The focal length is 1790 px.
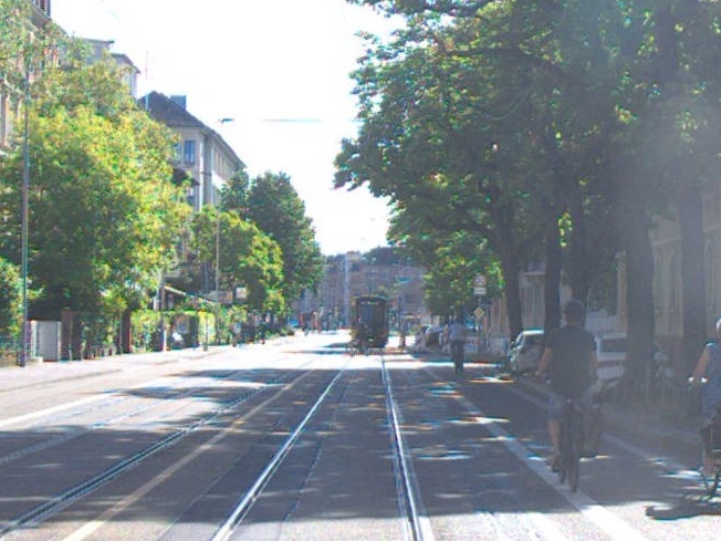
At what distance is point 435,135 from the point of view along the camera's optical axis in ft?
185

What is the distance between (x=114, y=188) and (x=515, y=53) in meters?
32.7

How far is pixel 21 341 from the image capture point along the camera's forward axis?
55.0 meters

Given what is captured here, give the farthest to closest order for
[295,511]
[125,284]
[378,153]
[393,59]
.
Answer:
1. [125,284]
2. [378,153]
3. [393,59]
4. [295,511]

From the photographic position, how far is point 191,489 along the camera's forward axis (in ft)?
54.7

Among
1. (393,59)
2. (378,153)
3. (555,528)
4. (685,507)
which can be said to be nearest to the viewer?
(555,528)

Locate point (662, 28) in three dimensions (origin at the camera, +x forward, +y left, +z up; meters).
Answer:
(29.41, -4.99, 3.80)

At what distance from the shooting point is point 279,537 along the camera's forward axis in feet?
42.8

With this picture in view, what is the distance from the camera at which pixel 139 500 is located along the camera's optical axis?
50.8ft

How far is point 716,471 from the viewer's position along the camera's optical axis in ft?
58.0

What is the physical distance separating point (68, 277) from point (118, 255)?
2451 mm

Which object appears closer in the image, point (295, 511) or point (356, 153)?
point (295, 511)

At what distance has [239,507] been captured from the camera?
15.5 metres

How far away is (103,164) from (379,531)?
53637 millimetres

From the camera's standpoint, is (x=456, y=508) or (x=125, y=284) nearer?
(x=456, y=508)

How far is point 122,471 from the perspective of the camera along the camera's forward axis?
18755 millimetres

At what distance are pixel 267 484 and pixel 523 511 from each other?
361 cm

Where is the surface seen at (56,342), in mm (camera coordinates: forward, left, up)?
(62035, 10466, -2389)

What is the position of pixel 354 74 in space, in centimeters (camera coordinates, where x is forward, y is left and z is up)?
(5207, 16, 541)

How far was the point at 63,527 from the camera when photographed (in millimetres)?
13451

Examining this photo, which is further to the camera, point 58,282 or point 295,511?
point 58,282

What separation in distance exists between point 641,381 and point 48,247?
35.4m

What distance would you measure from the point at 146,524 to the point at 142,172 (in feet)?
183
